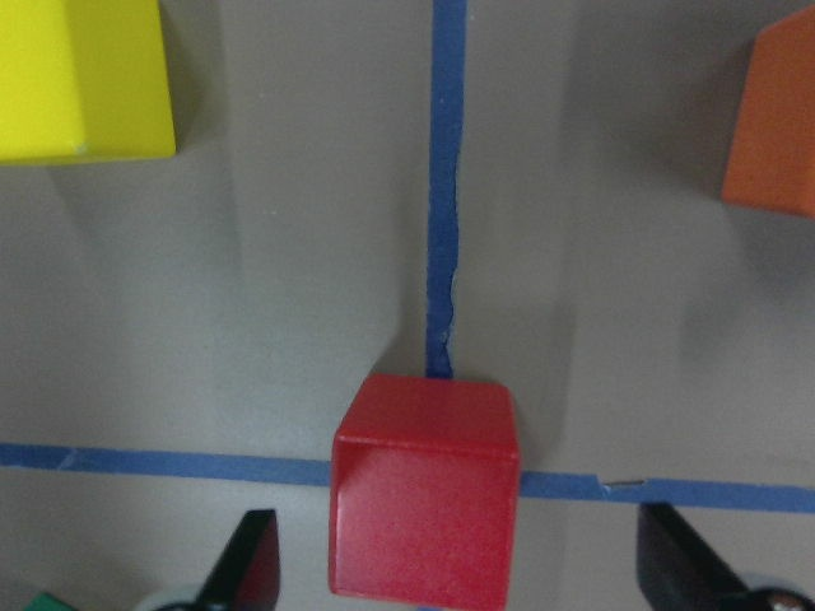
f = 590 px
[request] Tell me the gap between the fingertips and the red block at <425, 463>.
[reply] Roughly 19 millimetres
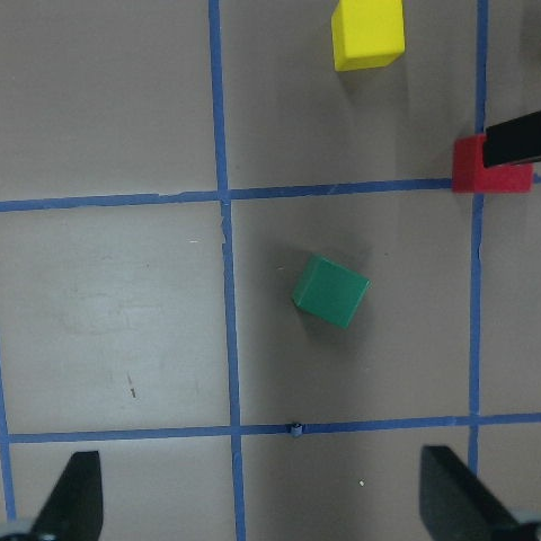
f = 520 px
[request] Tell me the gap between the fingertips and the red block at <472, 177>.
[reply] Roughly 382 millimetres
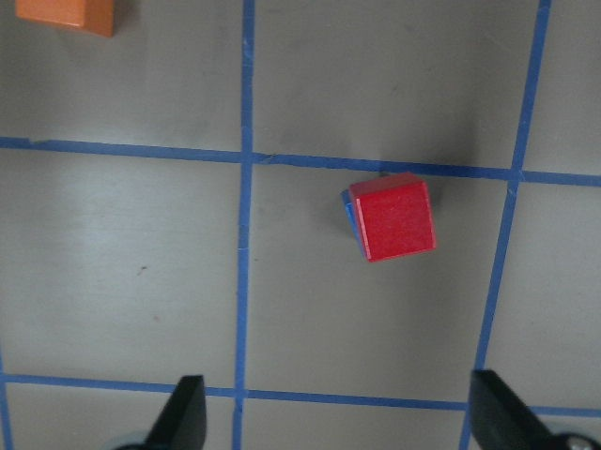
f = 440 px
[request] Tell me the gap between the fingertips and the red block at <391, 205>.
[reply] Roughly 164 millimetres
